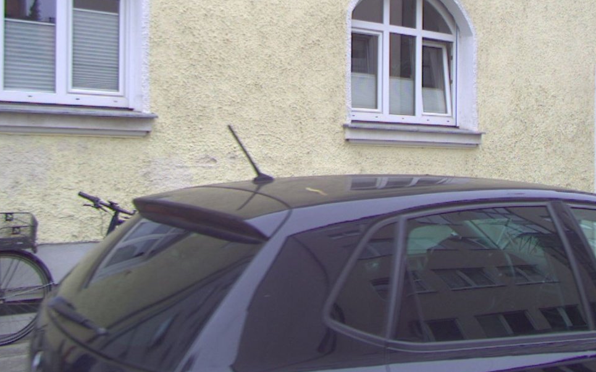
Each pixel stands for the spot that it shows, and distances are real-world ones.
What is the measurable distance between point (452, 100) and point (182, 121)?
344 cm

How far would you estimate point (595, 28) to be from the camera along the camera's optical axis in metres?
8.12

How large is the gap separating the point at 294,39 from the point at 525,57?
3.31m

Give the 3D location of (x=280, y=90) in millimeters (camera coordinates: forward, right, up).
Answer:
(5849, -171, 890)

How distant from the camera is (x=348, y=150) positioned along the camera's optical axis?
6.24m

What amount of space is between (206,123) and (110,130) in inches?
33.0

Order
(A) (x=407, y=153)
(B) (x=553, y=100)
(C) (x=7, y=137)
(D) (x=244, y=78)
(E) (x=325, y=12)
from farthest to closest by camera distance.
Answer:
(B) (x=553, y=100), (A) (x=407, y=153), (E) (x=325, y=12), (D) (x=244, y=78), (C) (x=7, y=137)

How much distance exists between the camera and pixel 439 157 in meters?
6.85

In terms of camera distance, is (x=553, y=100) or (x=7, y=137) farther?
(x=553, y=100)

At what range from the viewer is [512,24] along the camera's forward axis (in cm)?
736

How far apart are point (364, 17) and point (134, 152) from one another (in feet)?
9.63

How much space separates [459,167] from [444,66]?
48.8 inches

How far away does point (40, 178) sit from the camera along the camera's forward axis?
4.81 m

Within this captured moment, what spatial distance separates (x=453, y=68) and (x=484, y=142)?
0.92 metres

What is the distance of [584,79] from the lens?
8051mm

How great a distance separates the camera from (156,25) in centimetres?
521

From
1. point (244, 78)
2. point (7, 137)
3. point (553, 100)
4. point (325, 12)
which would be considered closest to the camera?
point (7, 137)

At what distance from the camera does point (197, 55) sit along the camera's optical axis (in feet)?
17.8

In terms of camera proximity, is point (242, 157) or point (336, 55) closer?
point (242, 157)

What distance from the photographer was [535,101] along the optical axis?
7.59m

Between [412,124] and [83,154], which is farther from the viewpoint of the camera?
[412,124]

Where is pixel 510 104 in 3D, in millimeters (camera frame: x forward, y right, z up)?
(7368, 2611, 961)

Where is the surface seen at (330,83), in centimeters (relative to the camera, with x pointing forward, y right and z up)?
(608, 33, 99)
